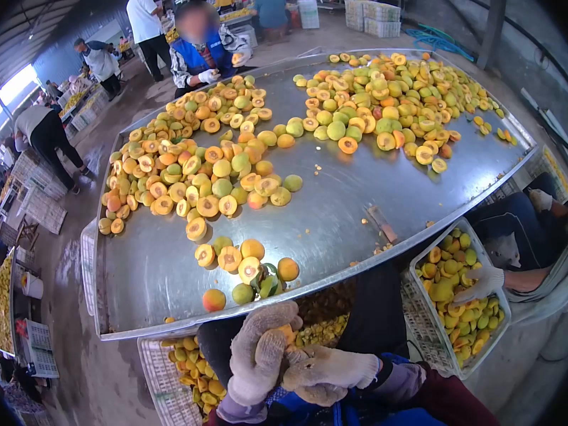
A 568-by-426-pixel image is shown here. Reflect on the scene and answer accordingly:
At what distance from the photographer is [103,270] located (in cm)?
59.2

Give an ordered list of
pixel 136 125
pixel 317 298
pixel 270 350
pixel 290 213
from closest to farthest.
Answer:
pixel 270 350 → pixel 290 213 → pixel 317 298 → pixel 136 125

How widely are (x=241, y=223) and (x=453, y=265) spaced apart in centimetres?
76.7

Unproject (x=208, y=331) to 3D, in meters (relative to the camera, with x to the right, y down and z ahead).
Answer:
(-0.174, 0.277, 0.430)

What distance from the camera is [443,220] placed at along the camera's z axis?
1.607 ft

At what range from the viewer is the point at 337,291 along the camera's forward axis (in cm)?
80.7

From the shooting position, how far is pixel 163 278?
57.2 centimetres

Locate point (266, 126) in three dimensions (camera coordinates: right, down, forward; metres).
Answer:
(-0.069, -0.351, 0.833)

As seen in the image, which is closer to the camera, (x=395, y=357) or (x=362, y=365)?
(x=362, y=365)

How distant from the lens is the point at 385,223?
543mm

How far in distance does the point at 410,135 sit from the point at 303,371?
0.80 meters

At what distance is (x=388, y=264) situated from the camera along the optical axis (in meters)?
0.50

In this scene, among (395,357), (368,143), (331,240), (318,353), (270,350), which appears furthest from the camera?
(368,143)

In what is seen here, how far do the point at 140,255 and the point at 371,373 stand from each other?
73.8 centimetres

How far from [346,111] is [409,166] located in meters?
0.30

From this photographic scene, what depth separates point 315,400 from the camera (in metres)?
0.19

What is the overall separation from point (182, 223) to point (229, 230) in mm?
178

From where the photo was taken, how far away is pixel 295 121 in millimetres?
735

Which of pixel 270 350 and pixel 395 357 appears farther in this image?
pixel 395 357

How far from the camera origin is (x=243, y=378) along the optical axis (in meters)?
0.20

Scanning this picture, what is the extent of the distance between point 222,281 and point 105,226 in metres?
0.56

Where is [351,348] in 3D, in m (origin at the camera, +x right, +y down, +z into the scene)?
(0.165, 0.327, 0.438)

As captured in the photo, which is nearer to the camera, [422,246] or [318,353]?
[318,353]
